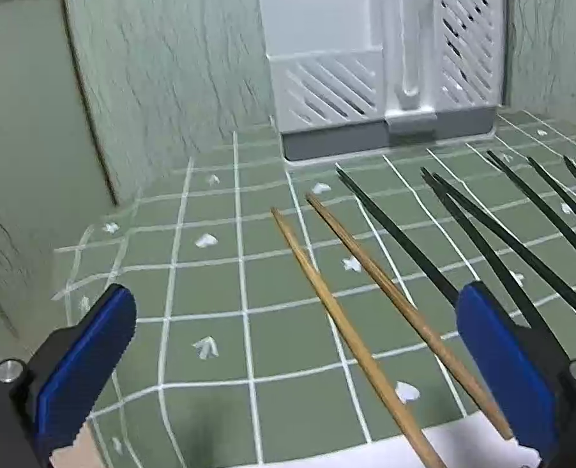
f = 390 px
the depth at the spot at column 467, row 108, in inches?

14.1 in

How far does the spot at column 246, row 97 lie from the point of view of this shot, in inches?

29.0 in

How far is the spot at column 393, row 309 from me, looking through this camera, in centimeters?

22.3 cm

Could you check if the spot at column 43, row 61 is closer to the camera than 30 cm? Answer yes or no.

no

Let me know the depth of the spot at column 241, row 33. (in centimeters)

66.0 cm

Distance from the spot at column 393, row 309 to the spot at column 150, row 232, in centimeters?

19.9 cm

